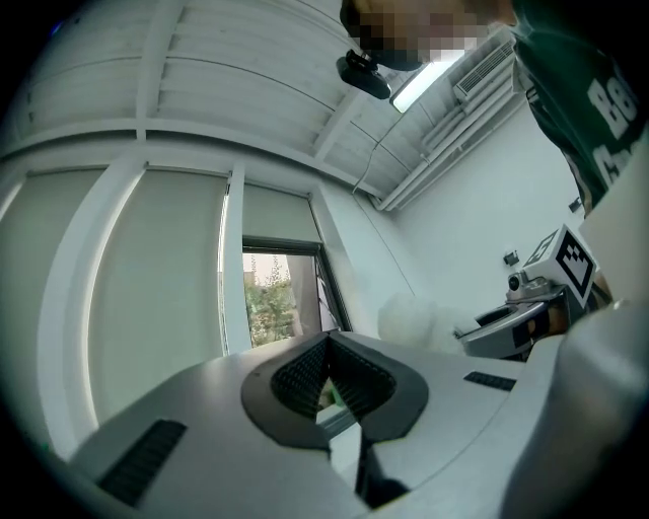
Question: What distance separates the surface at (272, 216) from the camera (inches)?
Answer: 45.6 inches

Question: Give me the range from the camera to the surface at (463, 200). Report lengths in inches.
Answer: 60.5 inches

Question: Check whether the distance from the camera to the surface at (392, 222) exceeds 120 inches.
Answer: no

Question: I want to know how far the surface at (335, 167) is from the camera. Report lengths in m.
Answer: 1.474 meters

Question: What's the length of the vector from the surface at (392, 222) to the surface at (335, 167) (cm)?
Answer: 123.0 centimeters

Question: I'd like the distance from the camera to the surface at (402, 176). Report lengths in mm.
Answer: 2004 millimeters

